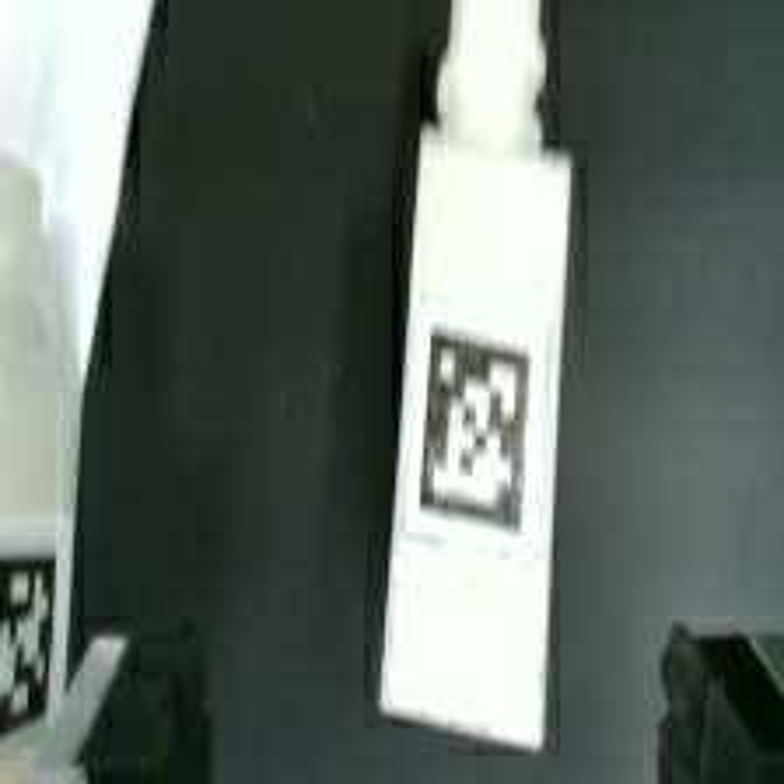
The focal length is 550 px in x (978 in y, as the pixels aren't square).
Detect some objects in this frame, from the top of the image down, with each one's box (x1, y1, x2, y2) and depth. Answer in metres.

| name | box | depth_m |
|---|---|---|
| white rectangular tool | [382, 0, 570, 749] | 0.107 |
| white paper sheet | [0, 0, 154, 714] | 0.142 |

